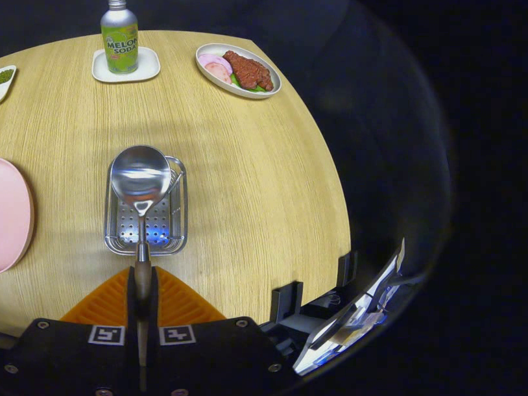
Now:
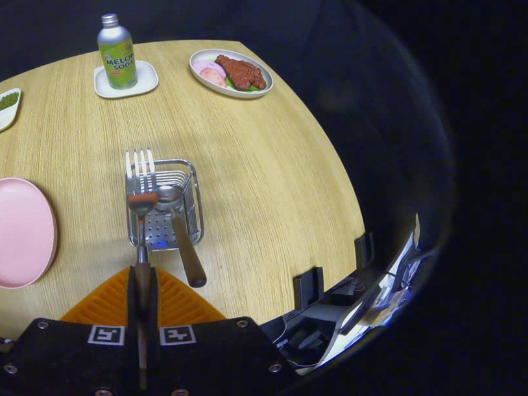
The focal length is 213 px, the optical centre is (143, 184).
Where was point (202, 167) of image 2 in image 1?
[194, 166]
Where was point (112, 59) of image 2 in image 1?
[114, 42]
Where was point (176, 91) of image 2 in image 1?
[177, 82]
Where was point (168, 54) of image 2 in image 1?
[174, 44]
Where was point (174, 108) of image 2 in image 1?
[173, 99]
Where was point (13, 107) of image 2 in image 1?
[6, 84]
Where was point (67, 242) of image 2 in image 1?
[43, 229]
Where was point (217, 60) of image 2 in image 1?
[225, 56]
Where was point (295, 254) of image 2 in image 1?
[278, 266]
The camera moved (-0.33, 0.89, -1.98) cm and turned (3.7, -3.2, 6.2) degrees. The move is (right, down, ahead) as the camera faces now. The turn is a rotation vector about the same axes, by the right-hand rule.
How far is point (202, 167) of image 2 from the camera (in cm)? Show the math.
Same point in image 1: (194, 166)
Lens distortion: small
With the camera's turn undone = (194, 166) rotated by (-3.7, 3.2, -6.2) degrees = (205, 174)
Parallax in y = 174 - 167 = 7 px, too small to triangulate
Depth ~ 31.9 cm
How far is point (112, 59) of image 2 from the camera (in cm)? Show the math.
Same point in image 1: (114, 42)
Lens distortion: too large to triangulate
Depth ~ 31.5 cm
